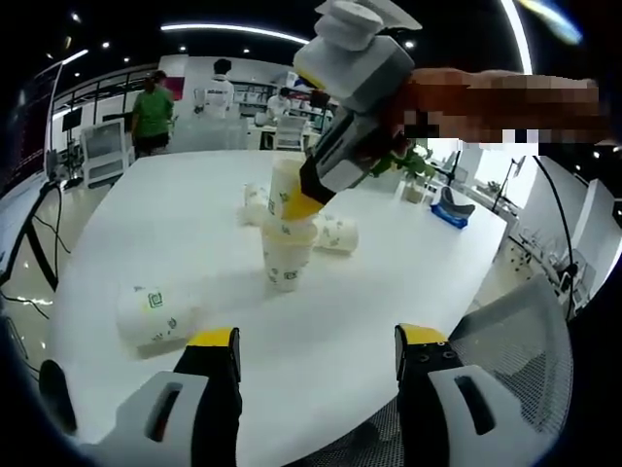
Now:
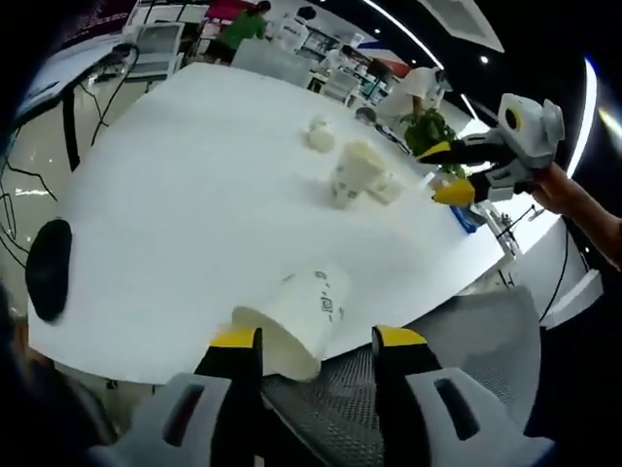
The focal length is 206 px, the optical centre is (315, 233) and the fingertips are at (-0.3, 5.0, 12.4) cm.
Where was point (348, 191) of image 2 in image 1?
[283, 274]
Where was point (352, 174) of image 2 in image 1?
[276, 258]
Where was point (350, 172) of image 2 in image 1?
[274, 256]
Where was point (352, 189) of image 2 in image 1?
[286, 271]
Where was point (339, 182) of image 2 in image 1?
[271, 268]
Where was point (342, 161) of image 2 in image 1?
[264, 243]
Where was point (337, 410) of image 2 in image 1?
out of view
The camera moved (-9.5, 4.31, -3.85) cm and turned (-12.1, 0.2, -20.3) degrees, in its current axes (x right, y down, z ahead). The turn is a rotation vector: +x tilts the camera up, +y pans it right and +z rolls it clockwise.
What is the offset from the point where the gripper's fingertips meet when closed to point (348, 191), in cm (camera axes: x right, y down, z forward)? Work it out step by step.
Match in image 1: (283, 274)
Lens distortion: small
Corrected for the turn = (283, 274) rotated by (12.1, -0.2, 20.3) degrees = (278, 217)
Parallax in x = 278 - 348 = -70 px
Pixels from centre = 278 - 315 = -37 px
Depth = (focal length * move right - pixels from centre * move ahead) / parallax = (206 * (-9.5) - (-37) * (-3.85)) / (-70) = (-1957 - 142.45) / (-70) = -2099.45 / (-70) = 30.0 cm
Right of the camera ~ 4.9 cm
Down from the camera ~ -6.4 cm
From the fingertips = (right, down, depth) - fingertips = (4.9, -6.4, 30.0) - (-0.3, 5.0, 12.4) = (5.2, -11.4, 17.6) cm
Between the fingers? no
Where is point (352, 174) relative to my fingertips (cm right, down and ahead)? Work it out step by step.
Match in image 1: (276, 258)
Lens distortion: small
Corrected for the turn = (276, 258) rotated by (12.1, -0.2, 20.3) degrees = (277, 200)
Parallax in x = 277 - 352 = -75 px
Pixels from centre = 277 - 315 = -38 px
Depth = (focal length * move right - pixels from centre * move ahead) / parallax = (206 * (-9.5) - (-38) * (-3.85)) / (-75) = (-1957 - 146.3) / (-75) = -2103.3 / (-75) = 28.0 cm
Right of the camera ~ 5.2 cm
Down from the camera ~ -8.4 cm
From the fingertips = (right, down, depth) - fingertips = (5.2, -8.4, 28.0) - (-0.3, 5.0, 12.4) = (5.5, -13.4, 15.6) cm
Between the fingers? no
